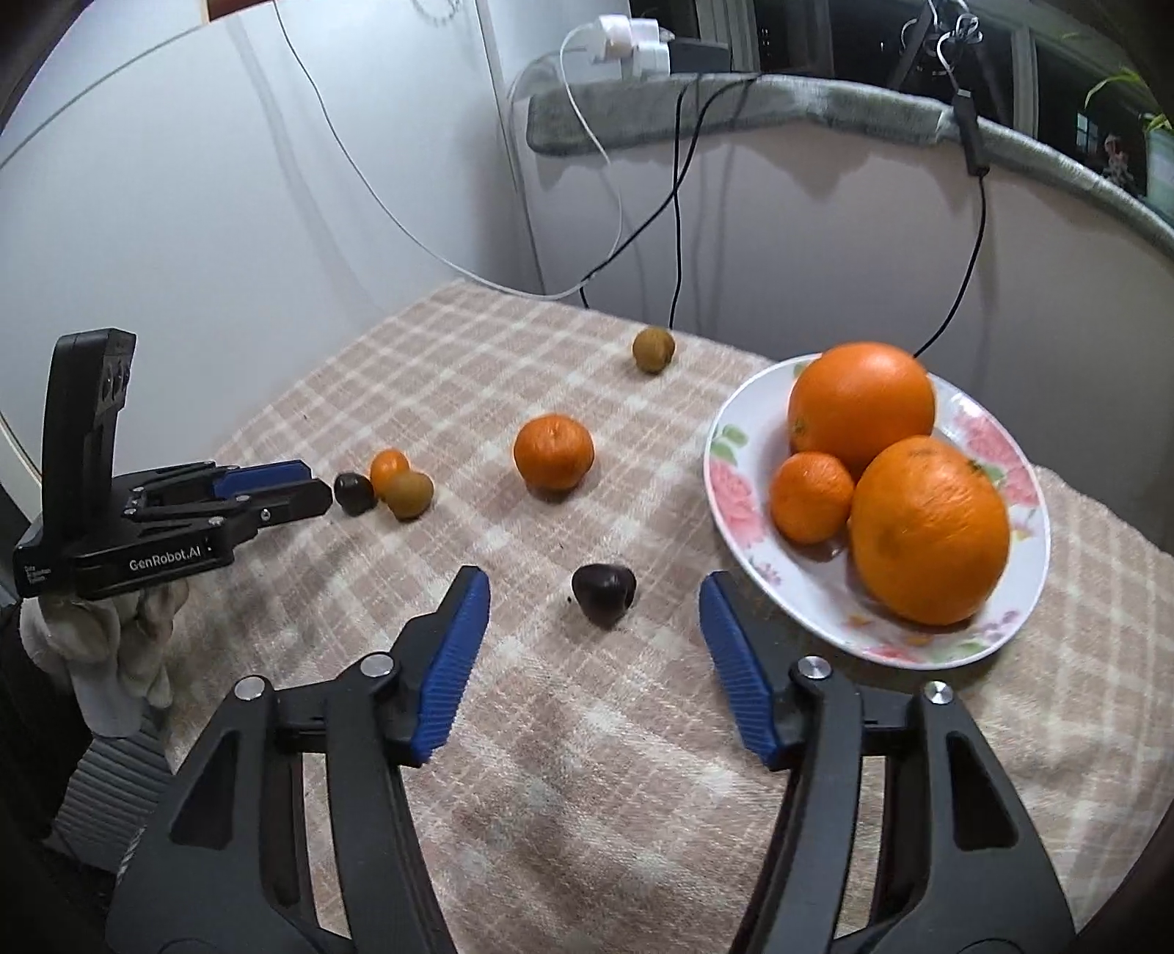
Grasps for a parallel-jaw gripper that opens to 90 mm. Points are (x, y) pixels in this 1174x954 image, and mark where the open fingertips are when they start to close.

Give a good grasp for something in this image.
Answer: [[616, 356], [689, 366]]

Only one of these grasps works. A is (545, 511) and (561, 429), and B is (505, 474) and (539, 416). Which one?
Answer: A

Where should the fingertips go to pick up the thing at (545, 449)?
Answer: [[492, 459], [631, 452]]

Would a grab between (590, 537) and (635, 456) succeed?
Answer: No

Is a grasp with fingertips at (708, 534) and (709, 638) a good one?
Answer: No

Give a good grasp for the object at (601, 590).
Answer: [[601, 644], [608, 558]]

